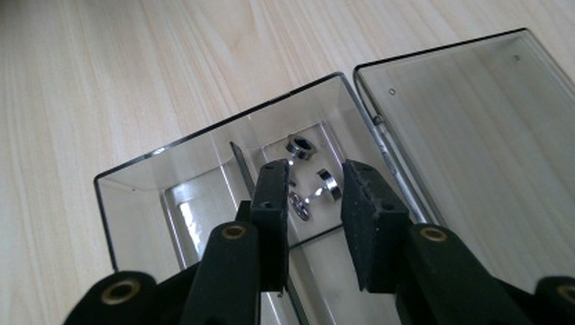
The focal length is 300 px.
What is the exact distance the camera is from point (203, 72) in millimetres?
197

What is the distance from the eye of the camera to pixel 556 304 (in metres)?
0.051

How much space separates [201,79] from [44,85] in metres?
0.114

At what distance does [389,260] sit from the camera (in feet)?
0.237

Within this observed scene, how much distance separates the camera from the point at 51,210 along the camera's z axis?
18.2 centimetres

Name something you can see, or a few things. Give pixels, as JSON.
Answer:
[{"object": "clear compartment box", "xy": [201, 168]}]

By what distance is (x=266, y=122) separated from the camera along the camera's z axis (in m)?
0.150

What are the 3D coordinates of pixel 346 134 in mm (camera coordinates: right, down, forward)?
(34, -16, 173)

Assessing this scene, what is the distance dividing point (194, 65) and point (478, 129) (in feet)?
0.586

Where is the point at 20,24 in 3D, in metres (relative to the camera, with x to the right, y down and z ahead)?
(-0.203, -0.105, 0.226)

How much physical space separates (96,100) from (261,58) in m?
0.115

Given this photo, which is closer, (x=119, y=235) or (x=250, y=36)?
(x=119, y=235)

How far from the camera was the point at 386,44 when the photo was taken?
0.619 feet

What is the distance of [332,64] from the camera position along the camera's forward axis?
189mm

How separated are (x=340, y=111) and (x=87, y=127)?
0.536ft

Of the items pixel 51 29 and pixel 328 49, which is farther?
pixel 51 29

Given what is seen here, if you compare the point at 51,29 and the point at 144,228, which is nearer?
the point at 144,228

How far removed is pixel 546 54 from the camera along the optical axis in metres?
0.174
